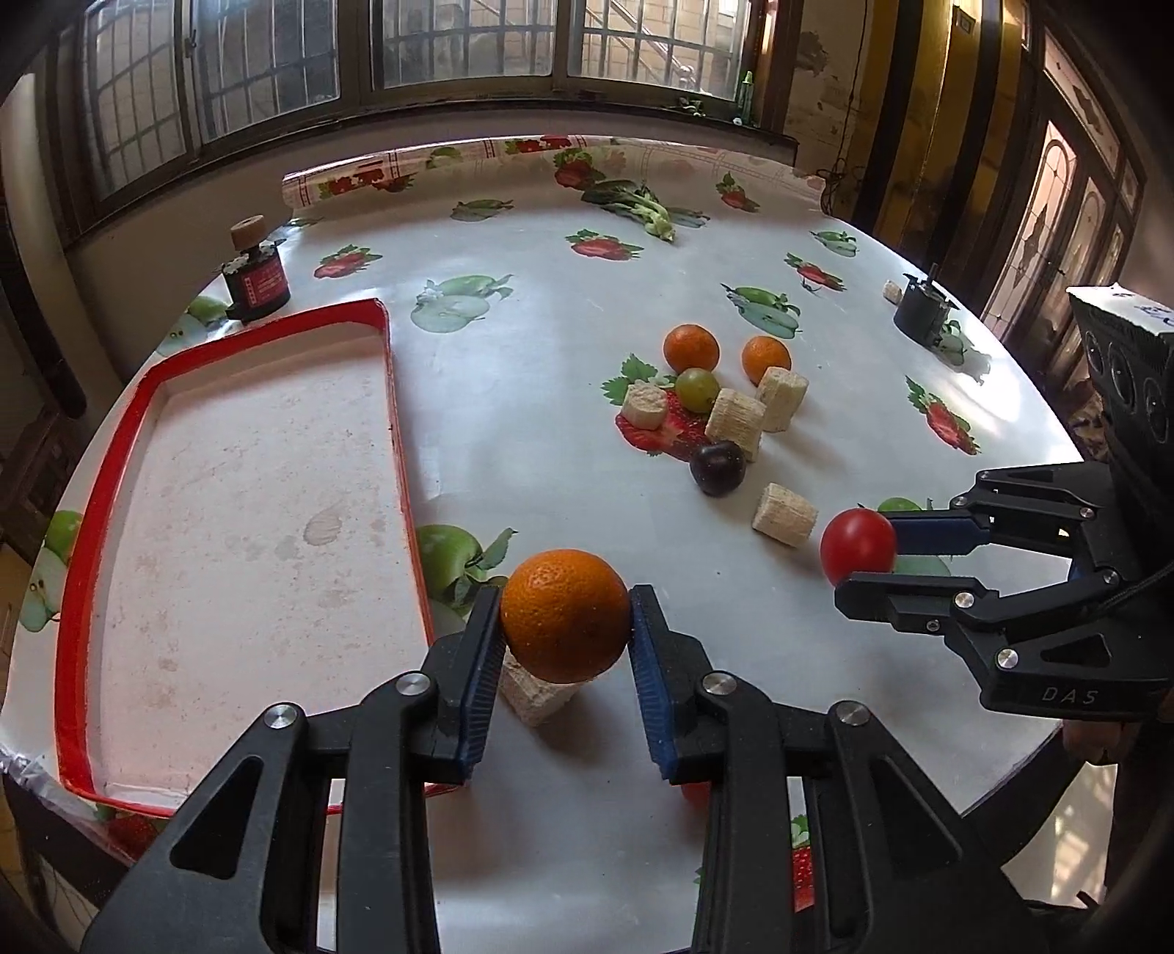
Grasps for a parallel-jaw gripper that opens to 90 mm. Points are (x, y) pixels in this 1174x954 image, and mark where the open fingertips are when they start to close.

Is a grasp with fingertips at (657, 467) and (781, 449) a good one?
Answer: Yes

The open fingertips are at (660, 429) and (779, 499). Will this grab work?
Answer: No

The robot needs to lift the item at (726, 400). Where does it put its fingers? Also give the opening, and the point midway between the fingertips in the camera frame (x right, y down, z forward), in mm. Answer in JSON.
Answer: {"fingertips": [[649, 445], [786, 458]], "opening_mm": 80, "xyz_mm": [84, -16, 229]}

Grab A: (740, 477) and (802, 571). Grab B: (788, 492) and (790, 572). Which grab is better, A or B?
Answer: B

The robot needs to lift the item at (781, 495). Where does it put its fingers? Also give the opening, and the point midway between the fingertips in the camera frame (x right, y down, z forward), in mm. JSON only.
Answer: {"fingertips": [[723, 498], [831, 550]], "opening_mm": 64, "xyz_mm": [106, 21, 204]}

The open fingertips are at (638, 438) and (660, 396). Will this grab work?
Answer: Yes

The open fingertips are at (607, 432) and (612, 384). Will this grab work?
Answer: No

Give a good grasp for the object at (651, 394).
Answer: [[609, 404], [678, 423]]

